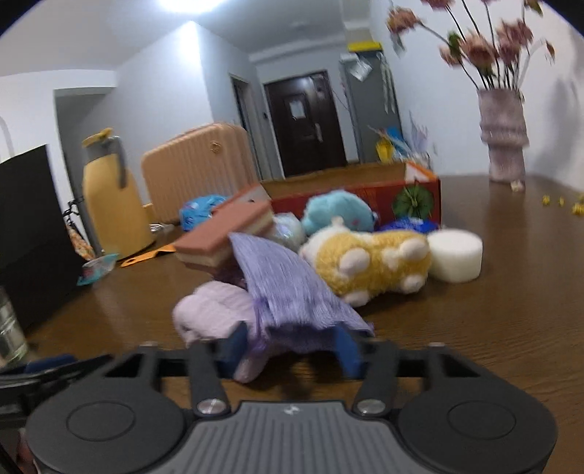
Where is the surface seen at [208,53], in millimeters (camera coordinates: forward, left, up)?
(2370, 1002, 2475)

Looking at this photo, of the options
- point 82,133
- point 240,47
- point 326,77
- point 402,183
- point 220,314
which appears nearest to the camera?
point 220,314

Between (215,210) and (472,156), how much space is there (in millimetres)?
1296

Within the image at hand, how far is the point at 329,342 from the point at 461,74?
4.690ft

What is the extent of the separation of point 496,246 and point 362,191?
7.15 inches

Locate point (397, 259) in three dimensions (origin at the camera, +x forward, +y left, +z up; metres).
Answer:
(0.202, -0.081, 0.003)

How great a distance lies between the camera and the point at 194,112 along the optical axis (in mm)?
2493

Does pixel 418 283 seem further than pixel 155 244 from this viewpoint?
No

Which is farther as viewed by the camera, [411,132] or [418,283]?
[411,132]

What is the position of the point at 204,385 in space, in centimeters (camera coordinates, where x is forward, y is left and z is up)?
(6.5, 2.4, -3.3)

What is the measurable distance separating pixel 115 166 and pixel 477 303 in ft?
2.224

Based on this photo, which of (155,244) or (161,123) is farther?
(161,123)

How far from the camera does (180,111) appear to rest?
2.503 meters

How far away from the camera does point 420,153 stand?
6.613 feet

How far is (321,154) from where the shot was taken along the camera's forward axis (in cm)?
450.8

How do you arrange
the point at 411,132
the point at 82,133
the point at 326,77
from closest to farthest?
1. the point at 411,132
2. the point at 82,133
3. the point at 326,77

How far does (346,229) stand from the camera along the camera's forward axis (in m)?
0.274

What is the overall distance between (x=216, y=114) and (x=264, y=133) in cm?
163.2

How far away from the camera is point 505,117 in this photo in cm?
40.9

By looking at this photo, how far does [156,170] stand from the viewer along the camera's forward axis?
0.652 meters

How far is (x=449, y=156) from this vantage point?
1.383 metres

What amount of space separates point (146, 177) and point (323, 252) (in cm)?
66.7

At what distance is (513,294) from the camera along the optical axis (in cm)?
17.9
